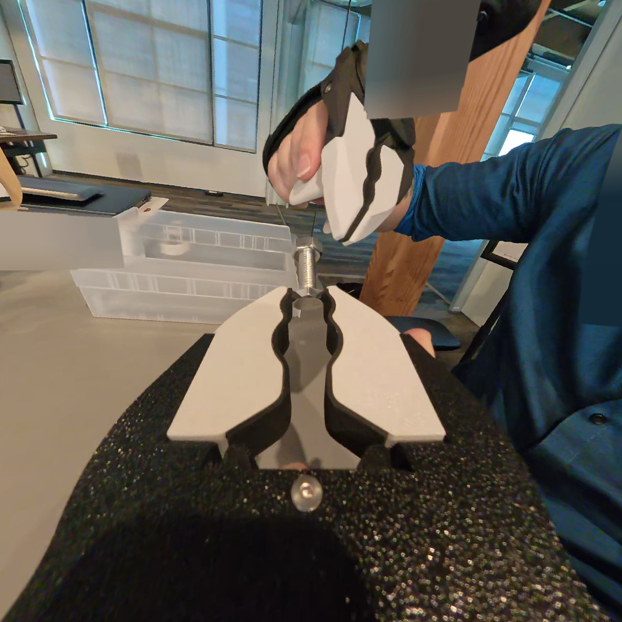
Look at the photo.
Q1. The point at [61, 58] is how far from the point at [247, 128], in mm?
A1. Roughly 2492 millimeters in a straight line.

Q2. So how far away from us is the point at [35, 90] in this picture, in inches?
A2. Roughly 143.2 inches from the viewpoint.

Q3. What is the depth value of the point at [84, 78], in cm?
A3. Around 369.4 centimeters.

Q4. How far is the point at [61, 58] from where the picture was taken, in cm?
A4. About 355.1 centimeters from the camera.

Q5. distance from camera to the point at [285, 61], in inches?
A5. The camera is 149.1 inches from the point at [285, 61].

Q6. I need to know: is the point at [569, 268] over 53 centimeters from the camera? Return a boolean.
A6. false

